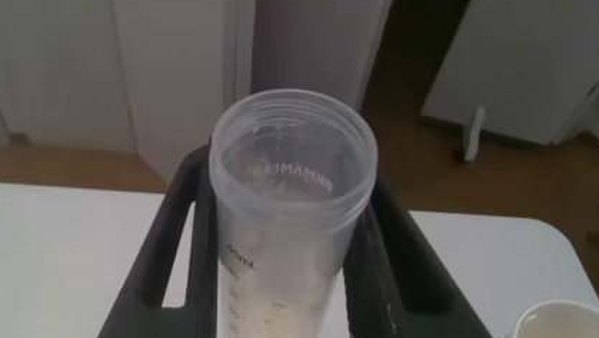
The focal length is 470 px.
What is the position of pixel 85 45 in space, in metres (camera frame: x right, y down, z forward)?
(-0.520, -0.302, 1.076)

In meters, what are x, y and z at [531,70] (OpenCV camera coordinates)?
(0.611, -0.260, 1.331)

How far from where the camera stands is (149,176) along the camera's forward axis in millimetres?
1288

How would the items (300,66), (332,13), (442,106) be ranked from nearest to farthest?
(332,13)
(300,66)
(442,106)

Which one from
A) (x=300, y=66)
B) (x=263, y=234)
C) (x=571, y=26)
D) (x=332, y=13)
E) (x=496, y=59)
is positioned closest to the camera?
(x=263, y=234)

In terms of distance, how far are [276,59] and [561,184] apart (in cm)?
93.0

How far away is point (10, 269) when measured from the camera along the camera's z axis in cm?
32.3

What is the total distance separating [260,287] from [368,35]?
876 mm

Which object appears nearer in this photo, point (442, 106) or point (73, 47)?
point (73, 47)

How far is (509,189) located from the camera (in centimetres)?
140.4

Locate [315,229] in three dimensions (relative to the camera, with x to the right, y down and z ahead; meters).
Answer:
(0.003, 0.012, 0.095)

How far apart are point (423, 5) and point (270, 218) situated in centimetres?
210.6

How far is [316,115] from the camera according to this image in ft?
0.373

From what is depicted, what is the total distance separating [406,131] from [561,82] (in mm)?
416

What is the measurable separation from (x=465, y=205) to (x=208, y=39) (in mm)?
881

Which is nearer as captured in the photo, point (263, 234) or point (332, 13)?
point (263, 234)

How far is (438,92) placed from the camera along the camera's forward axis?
144.8cm

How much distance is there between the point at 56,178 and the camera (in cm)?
124.3

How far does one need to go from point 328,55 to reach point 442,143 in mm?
648

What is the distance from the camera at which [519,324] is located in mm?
261

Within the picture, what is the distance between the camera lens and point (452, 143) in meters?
1.502

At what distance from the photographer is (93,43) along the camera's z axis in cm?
107.3

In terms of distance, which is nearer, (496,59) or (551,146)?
(496,59)
